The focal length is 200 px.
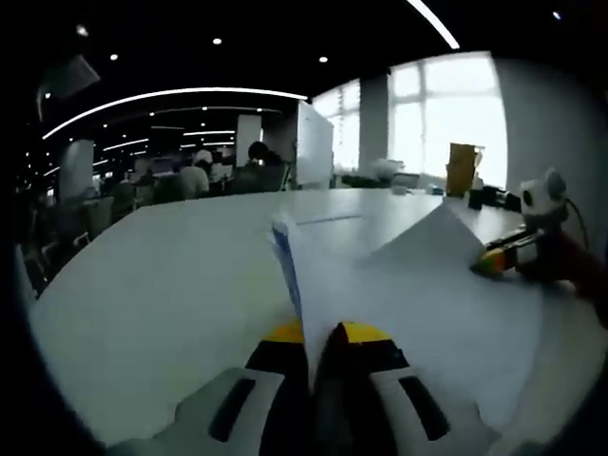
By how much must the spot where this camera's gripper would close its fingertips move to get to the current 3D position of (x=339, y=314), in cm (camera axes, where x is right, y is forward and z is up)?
(1.6, 2.2, -1.7)

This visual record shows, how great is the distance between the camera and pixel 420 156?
2.342 metres

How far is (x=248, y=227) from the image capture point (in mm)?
383

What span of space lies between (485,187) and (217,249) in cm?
159.2

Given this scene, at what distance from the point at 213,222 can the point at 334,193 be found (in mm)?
644

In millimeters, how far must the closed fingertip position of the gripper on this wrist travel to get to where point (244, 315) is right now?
66

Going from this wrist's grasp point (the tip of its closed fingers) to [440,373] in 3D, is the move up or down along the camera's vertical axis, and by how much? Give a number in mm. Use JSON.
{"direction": "down", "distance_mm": 39}

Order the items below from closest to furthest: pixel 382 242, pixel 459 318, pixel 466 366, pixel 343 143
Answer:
pixel 466 366 → pixel 459 318 → pixel 382 242 → pixel 343 143

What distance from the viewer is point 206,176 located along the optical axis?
6.397ft

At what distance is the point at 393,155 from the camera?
2.686 m

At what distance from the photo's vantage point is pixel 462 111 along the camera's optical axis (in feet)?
5.503

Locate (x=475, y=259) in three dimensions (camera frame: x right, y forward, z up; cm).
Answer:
(21.1, 21.5, -4.3)

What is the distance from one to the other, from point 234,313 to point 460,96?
2.872 m

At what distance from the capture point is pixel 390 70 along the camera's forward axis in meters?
2.299

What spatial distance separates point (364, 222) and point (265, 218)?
227 mm

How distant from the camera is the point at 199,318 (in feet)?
0.425

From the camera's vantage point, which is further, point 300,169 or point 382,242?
point 300,169

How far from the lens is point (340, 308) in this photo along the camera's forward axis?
15.6 cm

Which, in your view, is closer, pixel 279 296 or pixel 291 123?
pixel 279 296

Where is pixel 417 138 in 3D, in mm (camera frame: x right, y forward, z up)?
(1290, 2307, 1229)

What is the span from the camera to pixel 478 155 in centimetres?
113.4

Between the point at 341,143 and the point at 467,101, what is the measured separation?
8.023 ft

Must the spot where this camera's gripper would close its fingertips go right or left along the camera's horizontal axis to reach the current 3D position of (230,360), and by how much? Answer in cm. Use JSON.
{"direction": "left", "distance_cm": 5.6}

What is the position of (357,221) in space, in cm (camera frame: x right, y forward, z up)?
(8.1, 45.6, 1.6)

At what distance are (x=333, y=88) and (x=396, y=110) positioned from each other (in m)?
1.685

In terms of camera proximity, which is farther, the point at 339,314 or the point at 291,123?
the point at 291,123

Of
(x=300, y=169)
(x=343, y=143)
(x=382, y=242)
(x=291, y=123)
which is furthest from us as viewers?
(x=291, y=123)
